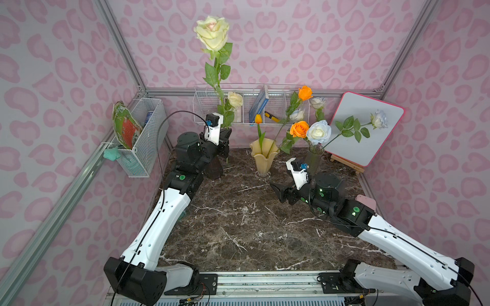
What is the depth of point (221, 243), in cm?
85.3
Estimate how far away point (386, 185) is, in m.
0.995
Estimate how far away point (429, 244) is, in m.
0.752
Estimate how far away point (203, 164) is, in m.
0.561
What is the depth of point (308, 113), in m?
0.917
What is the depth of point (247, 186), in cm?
104.8
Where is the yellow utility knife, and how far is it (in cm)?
(268, 114), 99.7 cm
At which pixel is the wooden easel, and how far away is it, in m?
(358, 169), 1.073 m
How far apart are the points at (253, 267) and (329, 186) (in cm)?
52.5
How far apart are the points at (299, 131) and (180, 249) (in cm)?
71.5
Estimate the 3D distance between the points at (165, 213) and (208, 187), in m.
0.595
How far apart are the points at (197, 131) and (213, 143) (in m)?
0.638
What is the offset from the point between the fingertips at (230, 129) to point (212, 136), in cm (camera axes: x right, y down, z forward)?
-4.3, 3.9, -8.9
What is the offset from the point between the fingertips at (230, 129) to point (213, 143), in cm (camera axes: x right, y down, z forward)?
-4.2, 5.8, -8.1
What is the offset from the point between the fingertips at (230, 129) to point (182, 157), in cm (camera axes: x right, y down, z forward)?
-10.5, 10.6, -17.6
